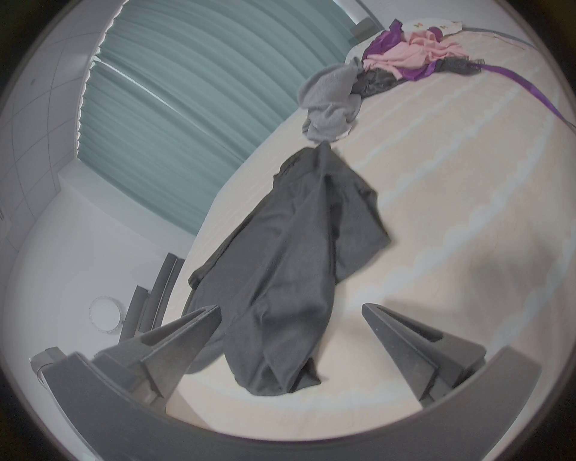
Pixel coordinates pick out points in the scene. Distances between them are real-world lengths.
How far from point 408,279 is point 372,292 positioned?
30 millimetres

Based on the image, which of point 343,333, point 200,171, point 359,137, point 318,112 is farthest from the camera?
point 200,171

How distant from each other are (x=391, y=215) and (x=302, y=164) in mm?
188

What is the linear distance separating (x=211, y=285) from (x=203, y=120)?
1.591m

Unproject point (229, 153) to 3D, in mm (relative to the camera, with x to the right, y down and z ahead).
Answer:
(-608, -808, 1471)

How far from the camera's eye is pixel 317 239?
0.553ft

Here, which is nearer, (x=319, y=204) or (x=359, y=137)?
(x=319, y=204)

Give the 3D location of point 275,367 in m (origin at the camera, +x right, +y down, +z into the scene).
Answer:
(-0.011, 0.125, 0.113)

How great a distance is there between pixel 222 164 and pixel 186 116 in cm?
63.6

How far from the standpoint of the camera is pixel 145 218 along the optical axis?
6.095 feet

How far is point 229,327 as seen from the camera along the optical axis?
208 millimetres

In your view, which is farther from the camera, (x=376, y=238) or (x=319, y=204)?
(x=319, y=204)

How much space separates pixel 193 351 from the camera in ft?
0.192

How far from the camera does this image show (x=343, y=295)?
0.125 m

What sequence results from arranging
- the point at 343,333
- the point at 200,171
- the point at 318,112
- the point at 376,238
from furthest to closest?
the point at 200,171, the point at 318,112, the point at 376,238, the point at 343,333

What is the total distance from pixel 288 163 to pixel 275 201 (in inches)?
3.60

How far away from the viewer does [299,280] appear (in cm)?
16.1

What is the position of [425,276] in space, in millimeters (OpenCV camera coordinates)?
(99, 33, 86)

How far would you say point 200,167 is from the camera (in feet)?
5.114

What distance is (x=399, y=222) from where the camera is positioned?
0.395ft

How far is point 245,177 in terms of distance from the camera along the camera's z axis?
0.736 meters

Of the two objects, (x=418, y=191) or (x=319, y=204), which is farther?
(x=319, y=204)

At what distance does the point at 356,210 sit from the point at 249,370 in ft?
0.721
